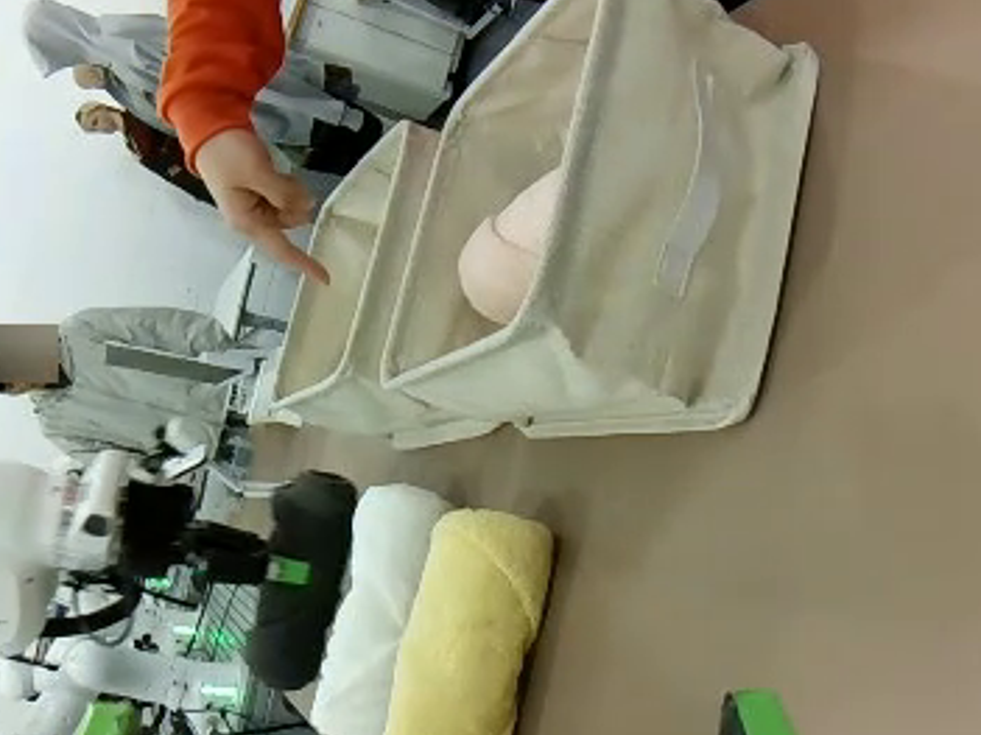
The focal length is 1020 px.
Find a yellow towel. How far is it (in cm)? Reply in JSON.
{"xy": [476, 621], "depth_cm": 61.0}
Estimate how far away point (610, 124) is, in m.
0.447
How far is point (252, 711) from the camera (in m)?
2.136
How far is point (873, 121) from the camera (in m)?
0.442
